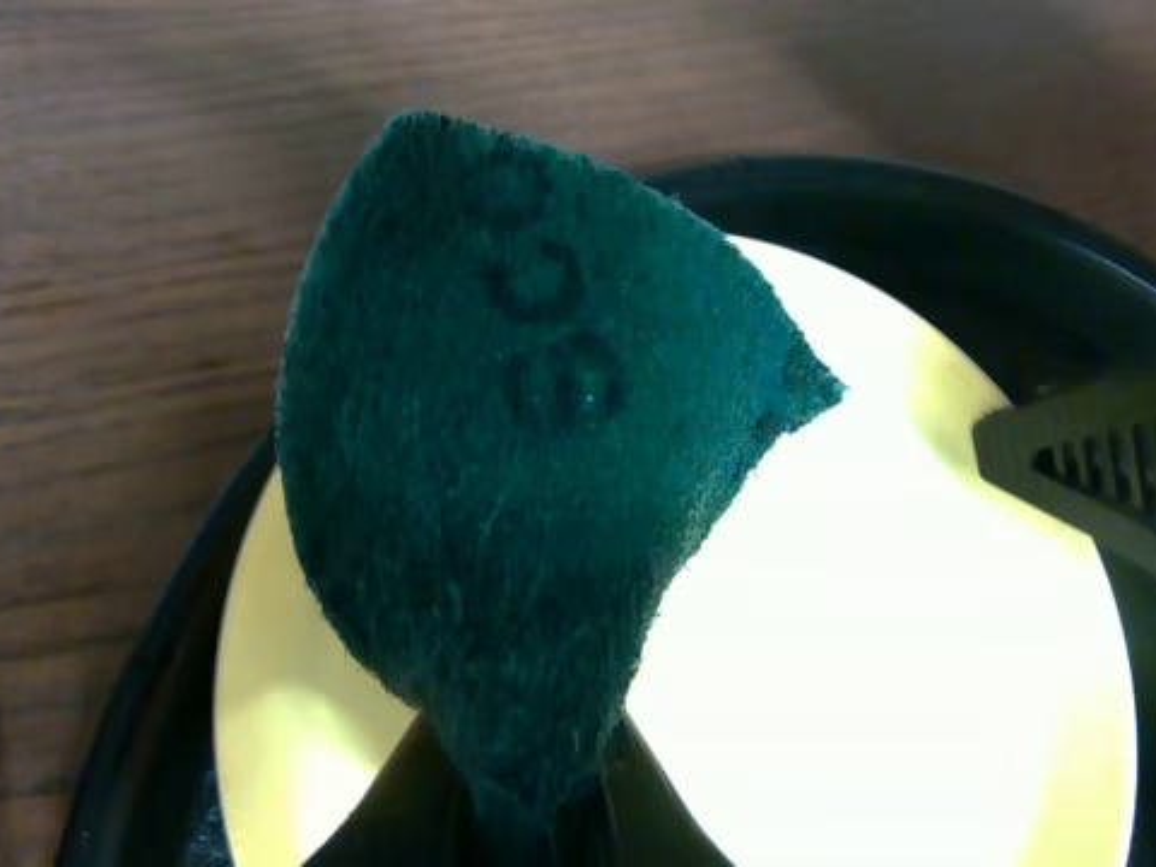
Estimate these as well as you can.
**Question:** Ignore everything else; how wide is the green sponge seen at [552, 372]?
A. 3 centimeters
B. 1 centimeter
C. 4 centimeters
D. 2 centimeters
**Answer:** C.

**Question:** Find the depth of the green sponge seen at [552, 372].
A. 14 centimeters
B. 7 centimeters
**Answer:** B.

